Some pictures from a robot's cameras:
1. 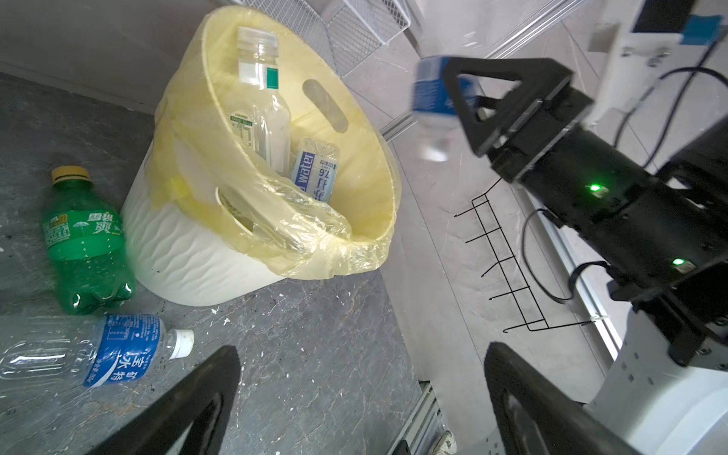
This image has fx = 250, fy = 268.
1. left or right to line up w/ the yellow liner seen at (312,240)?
Left
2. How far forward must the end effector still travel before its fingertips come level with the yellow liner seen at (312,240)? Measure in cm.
Around 10.5 cm
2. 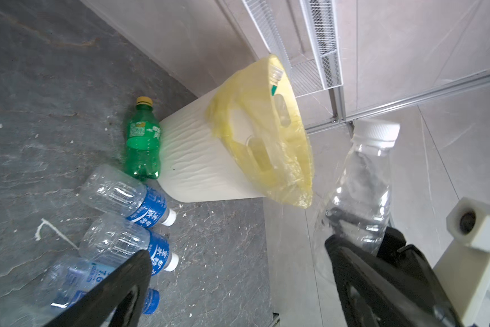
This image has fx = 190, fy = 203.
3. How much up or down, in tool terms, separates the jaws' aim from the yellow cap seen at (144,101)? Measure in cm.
Up: 0.3 cm
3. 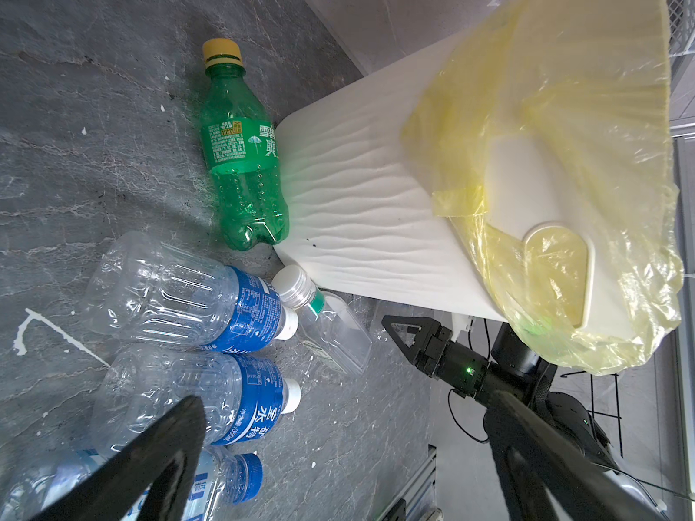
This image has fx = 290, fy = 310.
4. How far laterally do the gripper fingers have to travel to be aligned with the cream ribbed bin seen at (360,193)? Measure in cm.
Right: 1.3 cm
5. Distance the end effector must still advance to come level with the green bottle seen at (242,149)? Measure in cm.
Around 17.9 cm
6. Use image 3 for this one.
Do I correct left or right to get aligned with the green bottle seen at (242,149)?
Left
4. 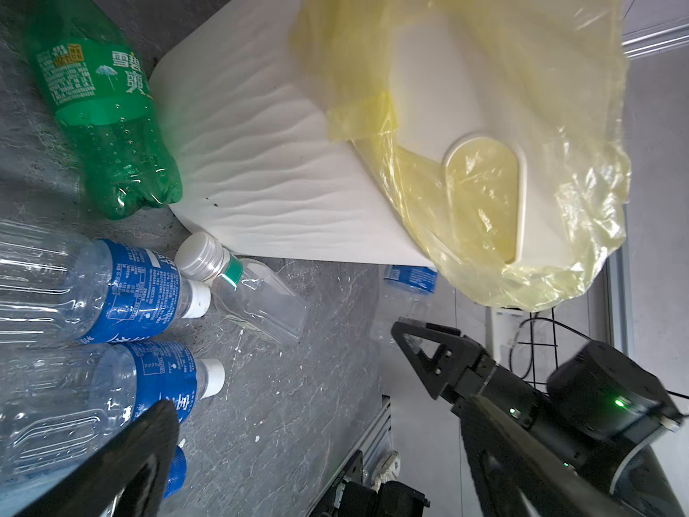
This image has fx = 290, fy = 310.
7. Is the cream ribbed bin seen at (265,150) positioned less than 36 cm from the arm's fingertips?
Yep
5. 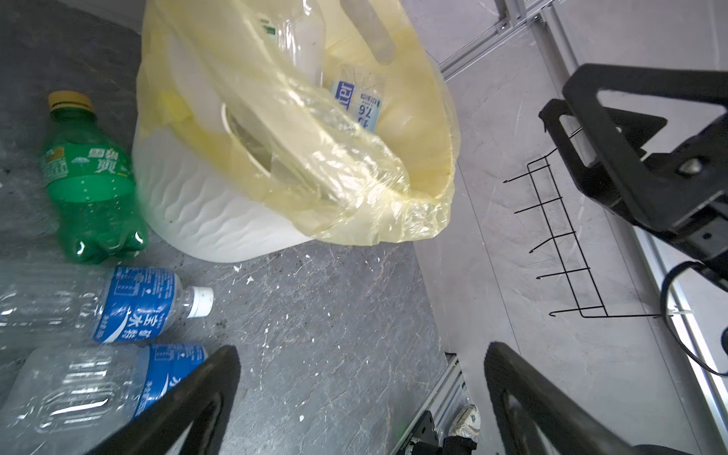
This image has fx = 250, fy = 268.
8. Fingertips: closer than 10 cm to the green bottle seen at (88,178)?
Nope
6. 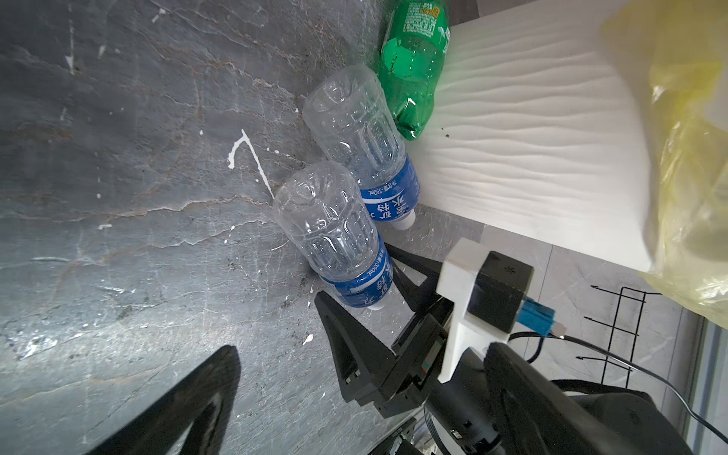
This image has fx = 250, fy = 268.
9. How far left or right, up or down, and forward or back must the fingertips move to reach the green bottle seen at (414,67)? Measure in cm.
Right: 4.7 cm; up: 9.6 cm; forward: 18.9 cm
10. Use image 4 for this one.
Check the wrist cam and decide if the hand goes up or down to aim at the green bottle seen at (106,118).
Up
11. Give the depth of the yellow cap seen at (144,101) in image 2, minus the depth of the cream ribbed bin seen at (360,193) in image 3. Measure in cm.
15.9 cm
